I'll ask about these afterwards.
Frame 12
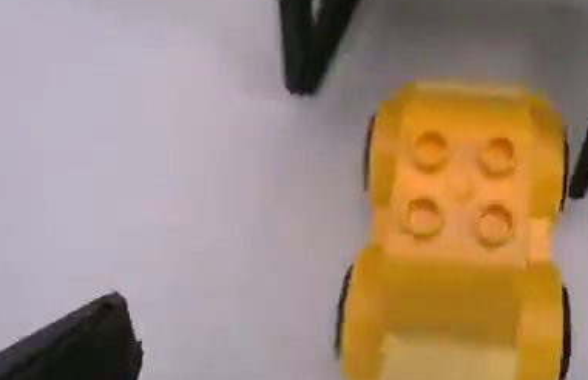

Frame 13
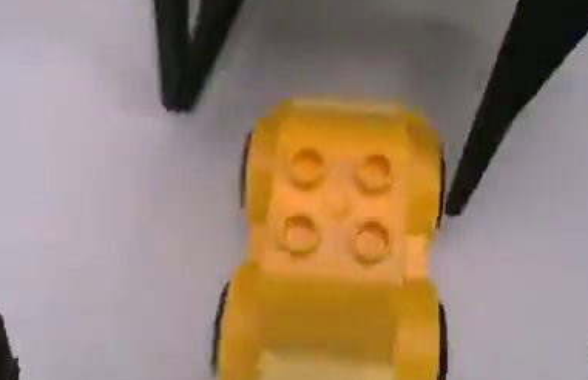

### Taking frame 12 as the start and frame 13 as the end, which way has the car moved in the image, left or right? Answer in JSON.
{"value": "left"}

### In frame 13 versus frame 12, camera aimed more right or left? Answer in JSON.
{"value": "right"}

